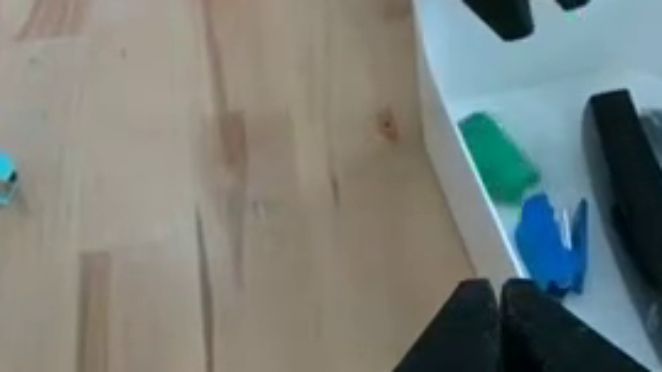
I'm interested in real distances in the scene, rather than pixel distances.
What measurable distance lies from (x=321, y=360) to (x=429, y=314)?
43 mm

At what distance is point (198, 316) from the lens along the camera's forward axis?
299 millimetres

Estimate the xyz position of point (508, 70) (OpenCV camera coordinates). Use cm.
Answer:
(7.9, -5.1, 34.8)

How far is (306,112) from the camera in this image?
1.185 ft

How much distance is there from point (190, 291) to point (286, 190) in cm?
5.7

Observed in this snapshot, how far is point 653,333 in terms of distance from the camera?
0.890 feet

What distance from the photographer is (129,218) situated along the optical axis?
32.9 centimetres

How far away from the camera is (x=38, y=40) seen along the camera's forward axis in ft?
1.303

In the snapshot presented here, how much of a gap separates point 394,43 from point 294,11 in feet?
0.180

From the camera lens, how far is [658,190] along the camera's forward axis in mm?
280

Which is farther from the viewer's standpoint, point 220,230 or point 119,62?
point 119,62

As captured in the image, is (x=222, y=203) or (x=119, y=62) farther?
(x=119, y=62)

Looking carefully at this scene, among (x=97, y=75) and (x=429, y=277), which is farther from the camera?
(x=97, y=75)

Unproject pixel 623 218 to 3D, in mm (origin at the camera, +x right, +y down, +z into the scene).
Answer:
(107, 12, 281)

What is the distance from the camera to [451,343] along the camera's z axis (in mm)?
83

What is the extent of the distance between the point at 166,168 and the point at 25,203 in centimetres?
5.5

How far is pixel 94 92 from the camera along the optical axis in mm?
374

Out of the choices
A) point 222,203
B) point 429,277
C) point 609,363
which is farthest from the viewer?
point 222,203

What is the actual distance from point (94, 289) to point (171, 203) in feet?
0.149

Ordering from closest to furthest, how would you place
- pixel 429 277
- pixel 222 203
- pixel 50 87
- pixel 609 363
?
1. pixel 609 363
2. pixel 429 277
3. pixel 222 203
4. pixel 50 87

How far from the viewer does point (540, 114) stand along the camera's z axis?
0.350 metres

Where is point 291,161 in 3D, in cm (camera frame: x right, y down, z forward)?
(-1.5, -1.0, 34.4)
